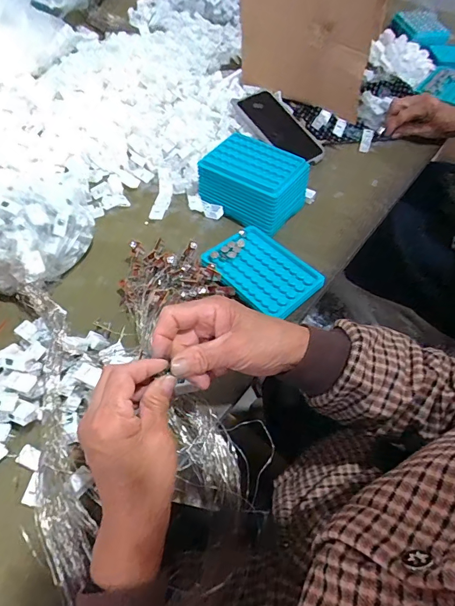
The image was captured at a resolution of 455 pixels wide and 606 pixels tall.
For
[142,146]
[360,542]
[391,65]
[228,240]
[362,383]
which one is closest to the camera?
[360,542]

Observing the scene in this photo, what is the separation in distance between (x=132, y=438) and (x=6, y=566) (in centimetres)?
18.1

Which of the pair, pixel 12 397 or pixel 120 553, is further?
pixel 12 397

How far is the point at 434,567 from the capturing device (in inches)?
8.41

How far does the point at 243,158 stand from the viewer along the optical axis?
0.55 m

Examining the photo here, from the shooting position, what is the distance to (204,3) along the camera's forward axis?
945mm

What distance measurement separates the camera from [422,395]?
0.37 metres

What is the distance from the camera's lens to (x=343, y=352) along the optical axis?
0.38m

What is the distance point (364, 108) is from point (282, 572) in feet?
2.44

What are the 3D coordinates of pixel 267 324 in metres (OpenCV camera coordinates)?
(0.035, 0.019, 0.341)

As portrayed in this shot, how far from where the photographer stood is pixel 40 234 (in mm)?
461

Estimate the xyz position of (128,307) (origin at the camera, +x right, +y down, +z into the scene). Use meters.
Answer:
(-0.119, 0.006, 0.476)

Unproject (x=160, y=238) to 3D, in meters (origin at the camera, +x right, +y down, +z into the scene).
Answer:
(-0.092, -0.088, 0.542)

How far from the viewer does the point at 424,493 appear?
0.26 m

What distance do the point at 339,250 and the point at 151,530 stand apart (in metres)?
0.42

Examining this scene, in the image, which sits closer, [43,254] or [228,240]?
[43,254]

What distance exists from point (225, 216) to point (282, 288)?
155 mm

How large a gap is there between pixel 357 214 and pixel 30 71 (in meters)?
0.69

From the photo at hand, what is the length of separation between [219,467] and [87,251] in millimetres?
326

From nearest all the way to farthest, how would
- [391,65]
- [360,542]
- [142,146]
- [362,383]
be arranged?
[360,542]
[362,383]
[142,146]
[391,65]

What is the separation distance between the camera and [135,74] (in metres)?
0.72

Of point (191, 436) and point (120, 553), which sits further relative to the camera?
point (191, 436)

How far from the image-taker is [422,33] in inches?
34.34
